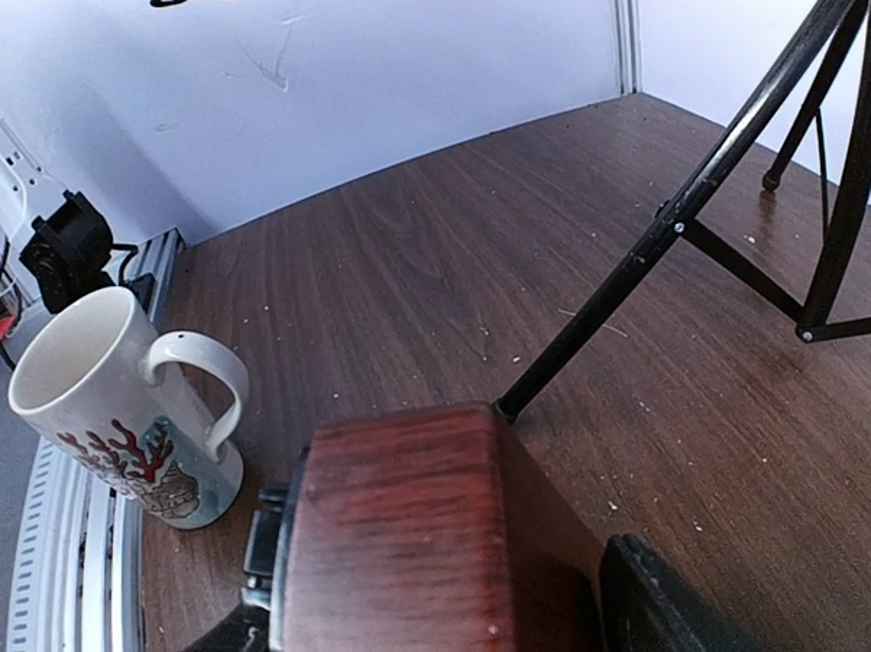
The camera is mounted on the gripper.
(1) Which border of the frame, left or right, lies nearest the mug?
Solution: left
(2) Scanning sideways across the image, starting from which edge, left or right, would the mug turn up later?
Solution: right
